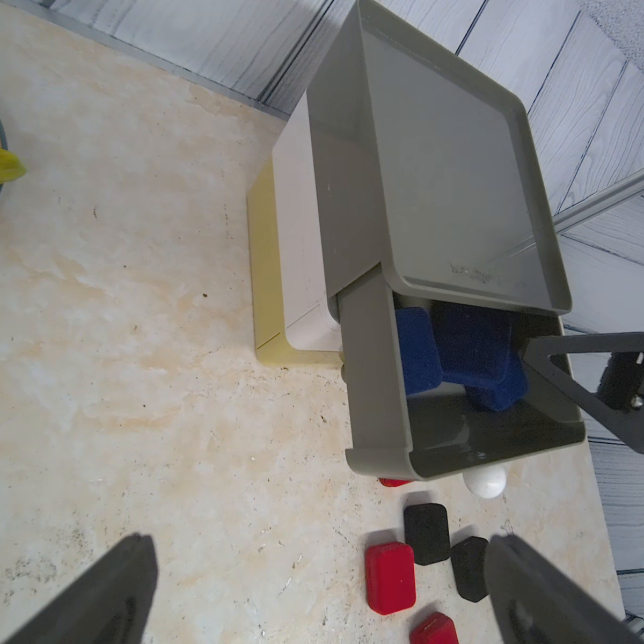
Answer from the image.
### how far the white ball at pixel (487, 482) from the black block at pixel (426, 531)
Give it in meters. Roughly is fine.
0.20

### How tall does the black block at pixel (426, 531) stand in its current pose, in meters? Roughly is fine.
0.02

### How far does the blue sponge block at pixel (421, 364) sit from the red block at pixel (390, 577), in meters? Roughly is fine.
0.24

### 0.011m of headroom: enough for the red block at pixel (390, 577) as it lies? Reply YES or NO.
NO

